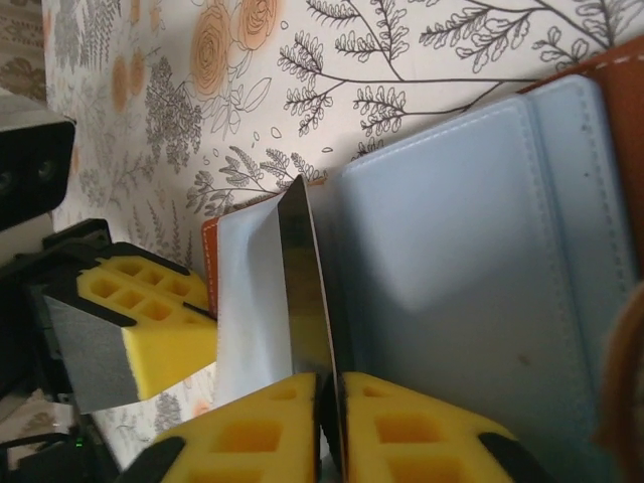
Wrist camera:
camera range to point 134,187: 27.3 cm
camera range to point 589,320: 6.8 cm
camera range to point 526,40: 7.9 cm
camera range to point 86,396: 16.0 cm
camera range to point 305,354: 10.1 cm
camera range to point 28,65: 59.1 cm
